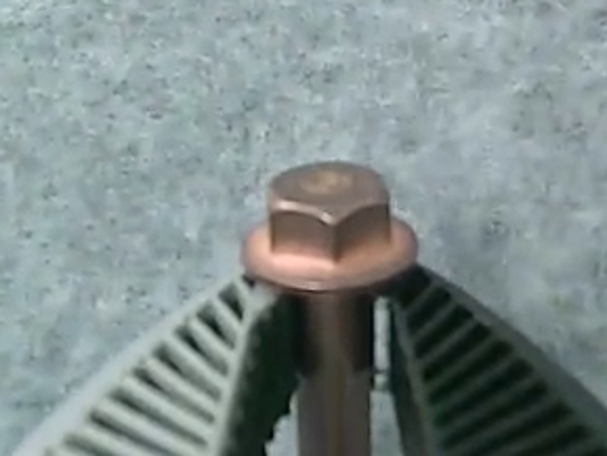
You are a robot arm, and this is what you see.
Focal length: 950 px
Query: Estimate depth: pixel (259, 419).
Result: 10.6 cm.
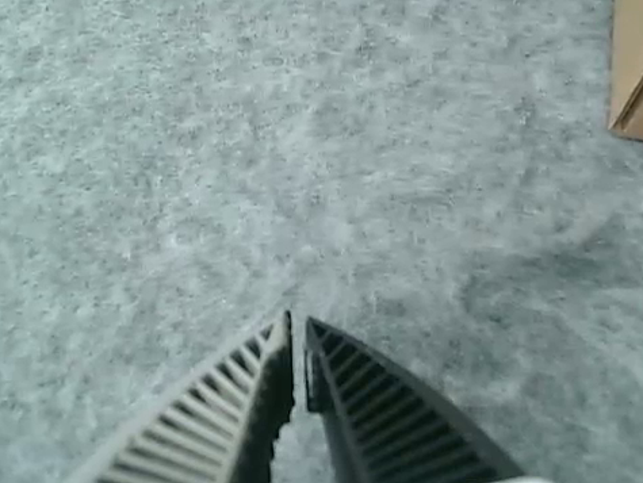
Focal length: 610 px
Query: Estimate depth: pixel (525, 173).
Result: 20.3 cm.
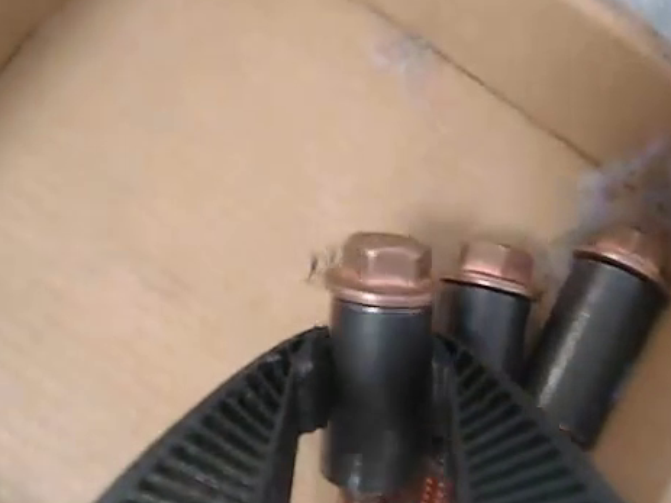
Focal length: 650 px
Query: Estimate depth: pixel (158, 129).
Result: 15.4 cm.
